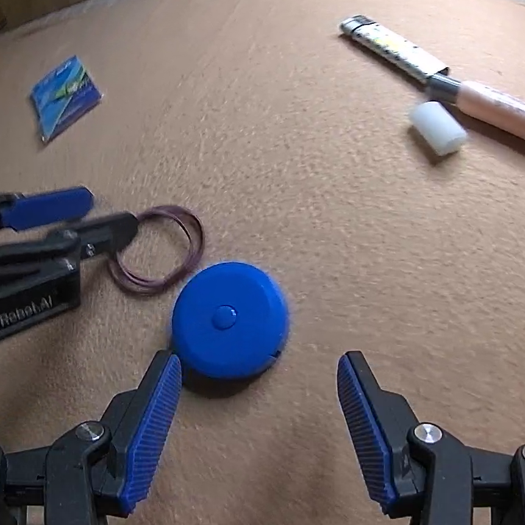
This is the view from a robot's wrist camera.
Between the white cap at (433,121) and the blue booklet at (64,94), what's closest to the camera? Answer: The white cap
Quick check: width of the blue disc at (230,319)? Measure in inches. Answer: Roughly 1.9 in
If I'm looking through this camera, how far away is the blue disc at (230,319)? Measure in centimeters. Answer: Roughly 15.1 cm
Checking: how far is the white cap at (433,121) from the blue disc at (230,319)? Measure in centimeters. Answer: Roughly 14.0 cm
